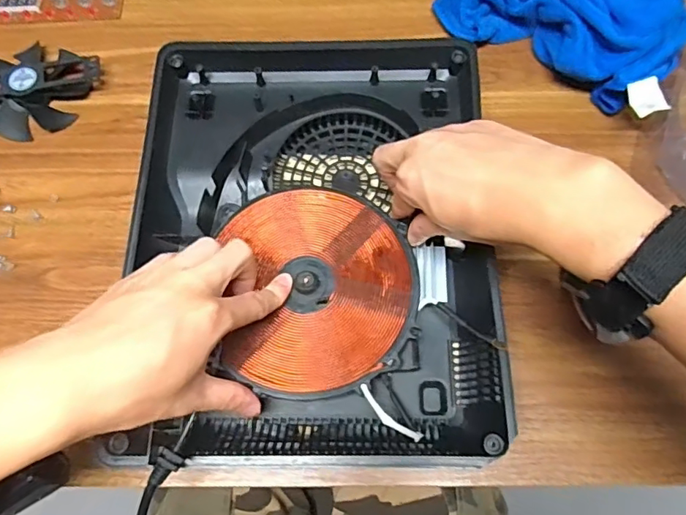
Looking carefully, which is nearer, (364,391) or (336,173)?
(364,391)

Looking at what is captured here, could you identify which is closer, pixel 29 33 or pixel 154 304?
pixel 154 304

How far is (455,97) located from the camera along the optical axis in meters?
0.468

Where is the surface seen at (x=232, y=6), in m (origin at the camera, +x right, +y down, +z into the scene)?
(-0.115, -0.262, 0.556)

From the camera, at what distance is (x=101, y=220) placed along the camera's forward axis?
0.471 metres

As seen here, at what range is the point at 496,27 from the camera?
20.55 inches

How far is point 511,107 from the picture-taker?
493mm

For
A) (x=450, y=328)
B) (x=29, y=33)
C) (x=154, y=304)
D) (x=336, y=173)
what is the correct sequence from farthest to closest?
(x=29, y=33)
(x=336, y=173)
(x=450, y=328)
(x=154, y=304)

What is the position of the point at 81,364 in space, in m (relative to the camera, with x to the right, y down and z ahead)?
(-0.131, 0.054, 0.266)

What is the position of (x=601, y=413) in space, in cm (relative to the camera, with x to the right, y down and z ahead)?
(19.1, 11.6, 39.3)

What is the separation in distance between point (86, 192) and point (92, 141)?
2.05 inches

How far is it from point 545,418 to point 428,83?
0.295 metres

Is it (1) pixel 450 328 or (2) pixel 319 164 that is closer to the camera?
(1) pixel 450 328

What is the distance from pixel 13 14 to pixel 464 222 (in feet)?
1.715

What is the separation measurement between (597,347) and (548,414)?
62mm

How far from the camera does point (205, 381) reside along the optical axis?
31.7cm

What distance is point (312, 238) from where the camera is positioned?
15.65 inches

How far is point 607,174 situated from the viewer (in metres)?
0.261

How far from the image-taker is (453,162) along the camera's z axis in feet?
1.024

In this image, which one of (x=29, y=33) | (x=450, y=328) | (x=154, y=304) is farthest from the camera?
(x=29, y=33)

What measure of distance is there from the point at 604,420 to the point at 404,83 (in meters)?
0.319

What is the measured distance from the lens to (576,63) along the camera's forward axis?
47.6 centimetres
